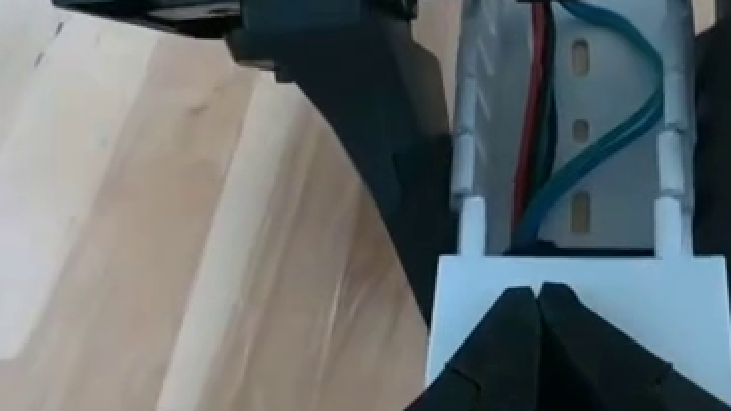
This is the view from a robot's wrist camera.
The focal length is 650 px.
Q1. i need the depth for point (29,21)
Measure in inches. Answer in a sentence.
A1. In this image, the depth of point (29,21) is roughly 10.3 in.

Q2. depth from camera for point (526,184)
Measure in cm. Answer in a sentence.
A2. Point (526,184) appears at a camera distance of 13.7 cm.

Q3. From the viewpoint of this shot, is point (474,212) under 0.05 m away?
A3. no

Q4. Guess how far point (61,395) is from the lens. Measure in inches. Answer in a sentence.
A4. Measured from the camera, point (61,395) is 7.2 in away.

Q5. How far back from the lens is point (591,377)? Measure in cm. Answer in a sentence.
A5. Point (591,377) sits 7.2 cm from the camera.

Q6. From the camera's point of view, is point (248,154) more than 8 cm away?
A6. yes

